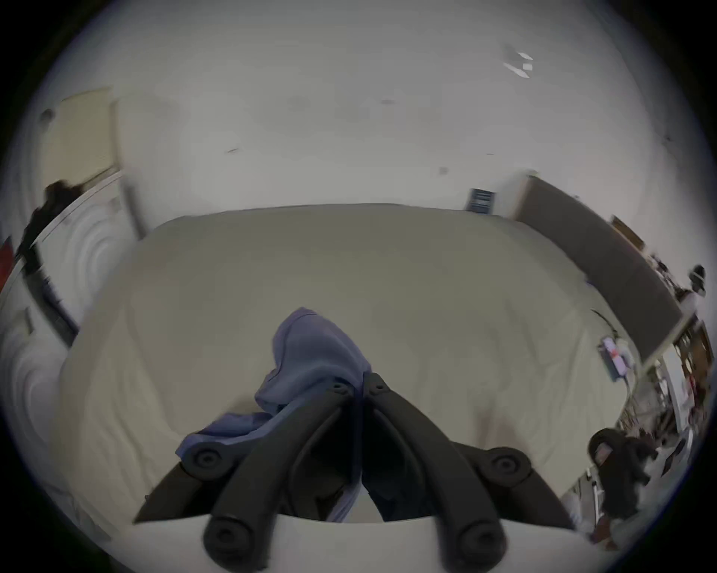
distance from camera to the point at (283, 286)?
46.6 centimetres
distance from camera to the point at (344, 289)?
47.6 centimetres
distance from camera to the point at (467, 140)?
79.4 centimetres
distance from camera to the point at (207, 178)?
72.0 centimetres
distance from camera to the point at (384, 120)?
71.3 centimetres
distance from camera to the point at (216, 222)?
71.7 centimetres
